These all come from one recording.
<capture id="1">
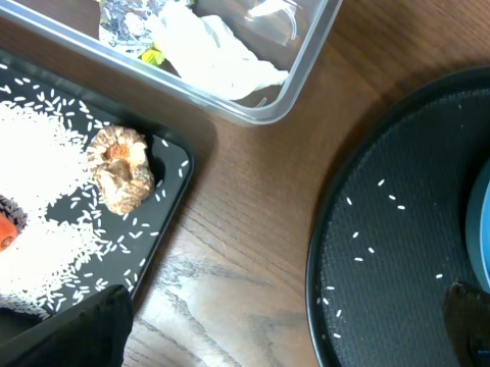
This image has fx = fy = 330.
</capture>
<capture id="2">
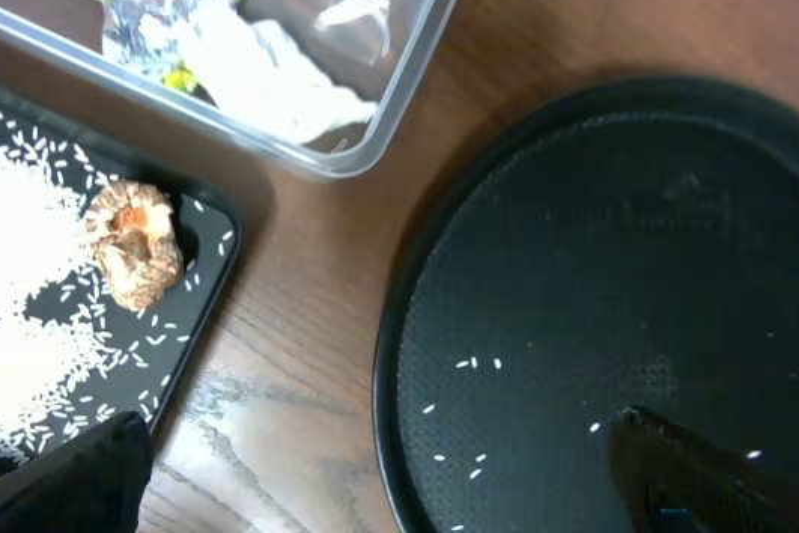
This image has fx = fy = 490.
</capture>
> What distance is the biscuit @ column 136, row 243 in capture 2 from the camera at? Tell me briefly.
246 millimeters, roughly.
